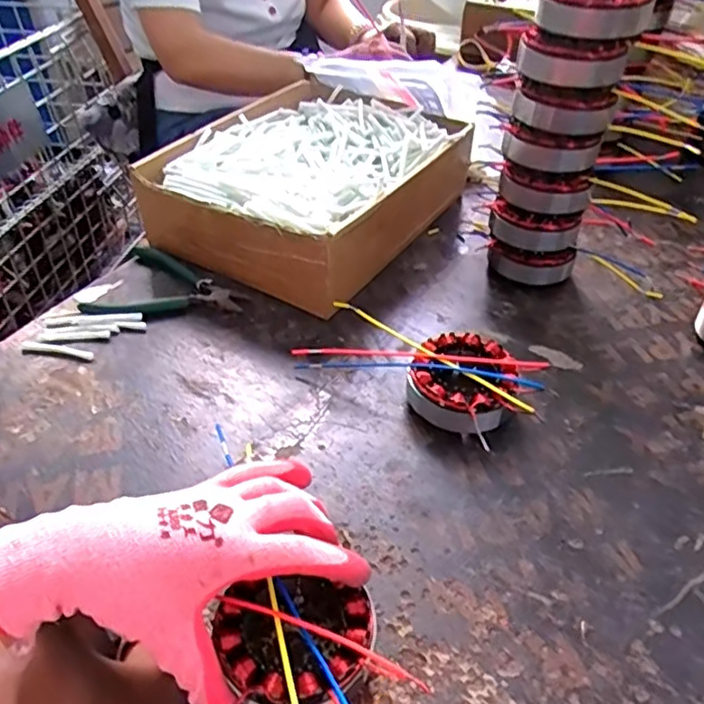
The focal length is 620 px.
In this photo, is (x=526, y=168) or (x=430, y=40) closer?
(x=526, y=168)

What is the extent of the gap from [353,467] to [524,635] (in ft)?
0.525

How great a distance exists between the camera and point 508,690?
346 mm

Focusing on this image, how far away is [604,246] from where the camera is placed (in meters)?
0.702

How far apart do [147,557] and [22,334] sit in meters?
0.351

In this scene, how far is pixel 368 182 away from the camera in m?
0.632

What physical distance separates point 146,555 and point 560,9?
0.490 m

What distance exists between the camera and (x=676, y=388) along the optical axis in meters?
0.526

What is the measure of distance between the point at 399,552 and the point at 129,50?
1.162m

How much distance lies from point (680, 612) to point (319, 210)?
42.0 centimetres

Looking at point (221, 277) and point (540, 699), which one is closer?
point (540, 699)

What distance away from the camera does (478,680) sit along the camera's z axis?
35.0cm

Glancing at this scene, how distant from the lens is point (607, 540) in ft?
1.363

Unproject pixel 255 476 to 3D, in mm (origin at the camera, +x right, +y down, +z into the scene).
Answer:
(-57, 74, 368)

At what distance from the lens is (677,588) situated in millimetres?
391

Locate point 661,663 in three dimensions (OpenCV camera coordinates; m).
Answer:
(0.178, 0.180, 0.358)

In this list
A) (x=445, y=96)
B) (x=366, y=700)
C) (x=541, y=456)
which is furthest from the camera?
(x=445, y=96)

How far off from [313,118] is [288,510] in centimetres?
53.8

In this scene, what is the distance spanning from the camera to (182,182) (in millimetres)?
610

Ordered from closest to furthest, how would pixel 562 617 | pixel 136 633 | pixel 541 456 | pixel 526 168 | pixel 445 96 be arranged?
pixel 136 633 < pixel 562 617 < pixel 541 456 < pixel 526 168 < pixel 445 96

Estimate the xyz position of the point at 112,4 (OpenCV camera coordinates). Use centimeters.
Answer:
(-44.9, -65.2, 116.3)

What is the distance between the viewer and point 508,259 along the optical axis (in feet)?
2.038
